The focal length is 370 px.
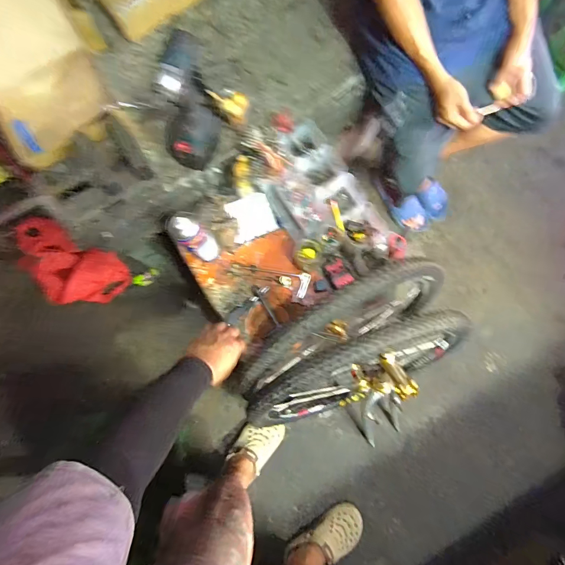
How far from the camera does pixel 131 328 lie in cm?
141.6

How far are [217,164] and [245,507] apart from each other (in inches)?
32.07

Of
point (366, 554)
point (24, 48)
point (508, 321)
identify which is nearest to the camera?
point (24, 48)

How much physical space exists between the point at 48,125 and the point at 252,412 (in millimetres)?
913

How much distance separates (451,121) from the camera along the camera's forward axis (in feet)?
2.944

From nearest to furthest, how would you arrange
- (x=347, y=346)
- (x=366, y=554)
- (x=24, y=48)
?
1. (x=347, y=346)
2. (x=24, y=48)
3. (x=366, y=554)

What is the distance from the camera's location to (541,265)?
4.828 feet

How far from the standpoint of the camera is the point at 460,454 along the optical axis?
1.328 meters

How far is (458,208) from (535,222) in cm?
30.0

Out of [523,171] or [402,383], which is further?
[523,171]

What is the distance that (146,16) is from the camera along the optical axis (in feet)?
3.239

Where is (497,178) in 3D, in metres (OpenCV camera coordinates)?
(0.897, -0.435, 1.526)

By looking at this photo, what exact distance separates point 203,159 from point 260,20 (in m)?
0.455

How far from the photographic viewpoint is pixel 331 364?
75.1cm

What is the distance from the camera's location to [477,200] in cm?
153.4

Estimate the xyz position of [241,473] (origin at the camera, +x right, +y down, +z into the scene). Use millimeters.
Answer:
(-135, 629, 1206)

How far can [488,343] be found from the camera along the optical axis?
143.8cm

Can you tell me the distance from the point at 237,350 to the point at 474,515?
118.5cm

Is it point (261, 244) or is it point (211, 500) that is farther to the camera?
point (261, 244)

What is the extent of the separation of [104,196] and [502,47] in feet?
3.527

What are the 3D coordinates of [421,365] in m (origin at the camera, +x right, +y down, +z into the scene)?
(0.443, 0.266, 1.170)

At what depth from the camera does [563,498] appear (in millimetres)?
1272

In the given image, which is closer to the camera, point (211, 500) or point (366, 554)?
point (211, 500)
